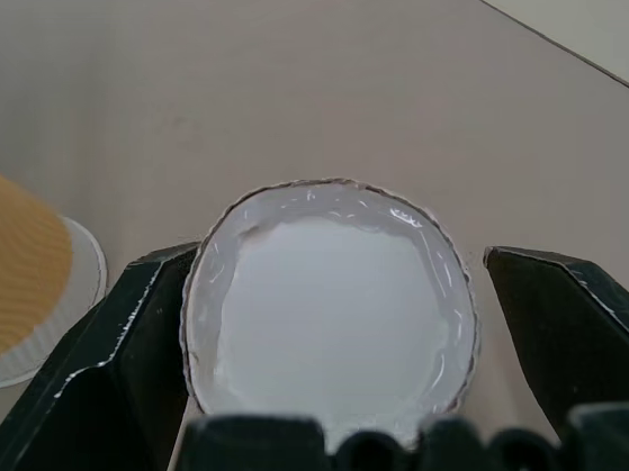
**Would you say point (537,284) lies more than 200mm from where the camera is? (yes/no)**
No

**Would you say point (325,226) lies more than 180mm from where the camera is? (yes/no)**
No

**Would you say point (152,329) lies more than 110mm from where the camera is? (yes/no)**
No

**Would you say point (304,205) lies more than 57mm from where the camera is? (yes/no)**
Yes

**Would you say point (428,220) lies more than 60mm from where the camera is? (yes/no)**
Yes

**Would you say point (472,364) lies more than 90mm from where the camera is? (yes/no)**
No

